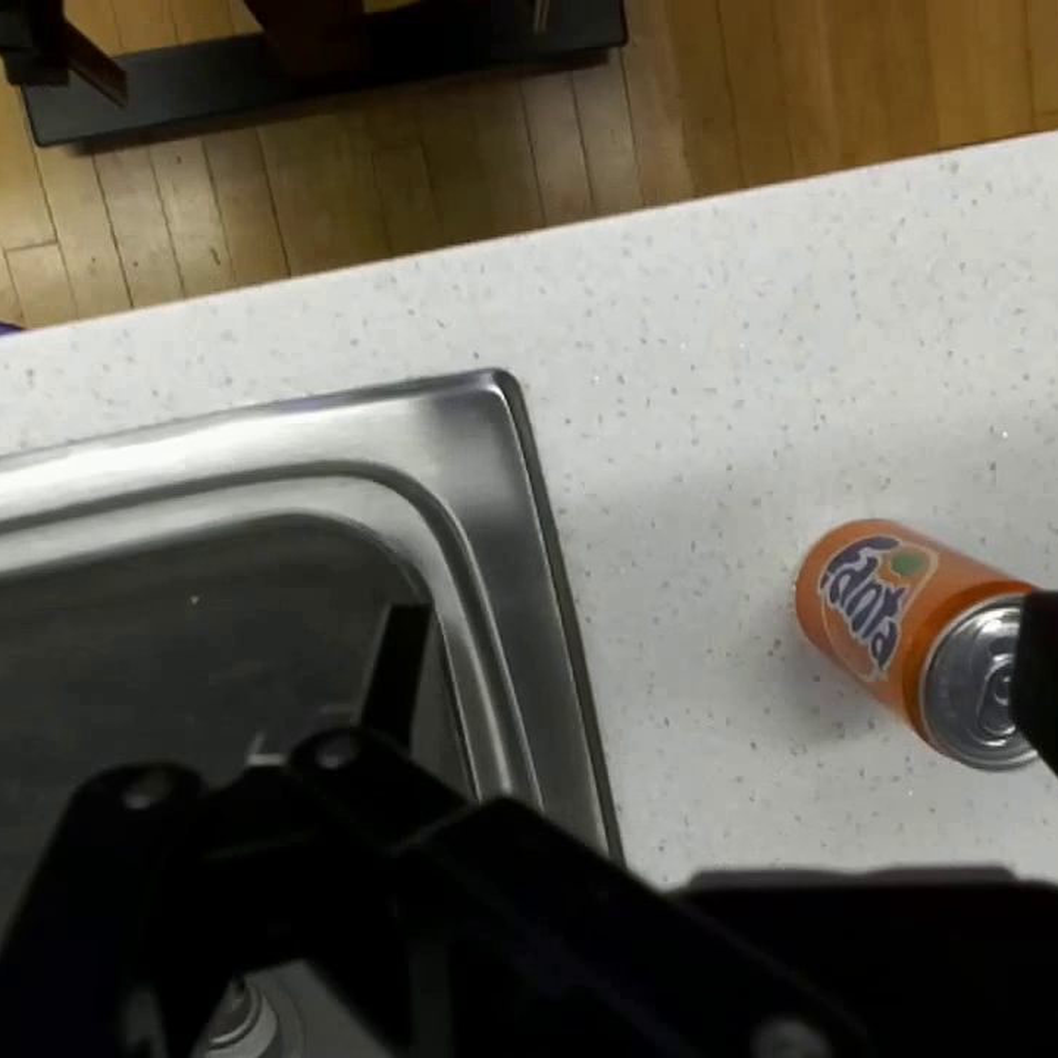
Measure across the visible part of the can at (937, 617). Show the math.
Physical span ~ 5.3 cm
Endpoints: (895, 710), (967, 555)
Span in the image = sqrt((967 - 895)**2 + (710 - 555)**2) = 171 px
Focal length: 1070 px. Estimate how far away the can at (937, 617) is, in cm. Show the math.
Distance from the camera = focal length * physical span / span in the image = 1070 * 5.3 / 171 = 33.2 cm
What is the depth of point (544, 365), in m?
0.38
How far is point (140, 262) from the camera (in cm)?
118.6
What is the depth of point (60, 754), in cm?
52.5
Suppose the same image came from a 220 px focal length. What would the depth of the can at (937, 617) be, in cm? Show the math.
Distance from the camera = focal length * physical span / span in the image = 220 * 5.3 / 171 = 6.8 cm
